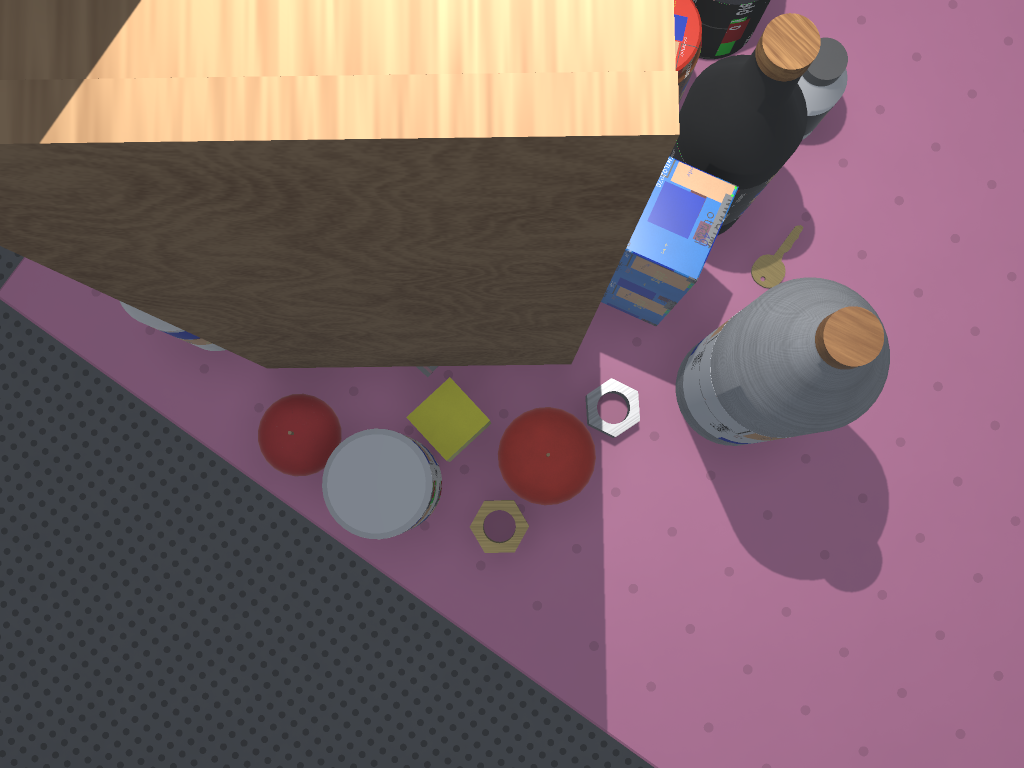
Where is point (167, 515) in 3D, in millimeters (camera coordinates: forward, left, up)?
(1634, 501, -191)

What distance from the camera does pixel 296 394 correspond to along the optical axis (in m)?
0.830

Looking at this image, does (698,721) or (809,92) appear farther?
(698,721)

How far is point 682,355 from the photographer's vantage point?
867mm

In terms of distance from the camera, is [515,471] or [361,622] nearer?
[515,471]

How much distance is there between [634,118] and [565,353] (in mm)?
500

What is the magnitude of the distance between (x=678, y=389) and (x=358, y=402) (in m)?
0.245

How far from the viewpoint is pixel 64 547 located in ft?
5.348

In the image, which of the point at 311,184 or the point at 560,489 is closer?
the point at 311,184

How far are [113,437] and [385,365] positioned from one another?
931mm

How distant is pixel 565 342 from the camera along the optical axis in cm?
72.9

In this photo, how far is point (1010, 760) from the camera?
839 millimetres

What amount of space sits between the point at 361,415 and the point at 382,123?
0.582m

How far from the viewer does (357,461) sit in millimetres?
750

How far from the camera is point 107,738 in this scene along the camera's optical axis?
1606 mm

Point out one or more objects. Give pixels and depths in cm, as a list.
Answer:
- bottle (749, 111): 64.2 cm
- can (381, 483): 74.9 cm

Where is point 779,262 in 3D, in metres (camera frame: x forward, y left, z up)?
(0.869, -0.207, 0.094)

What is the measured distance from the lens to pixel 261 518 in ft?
5.357
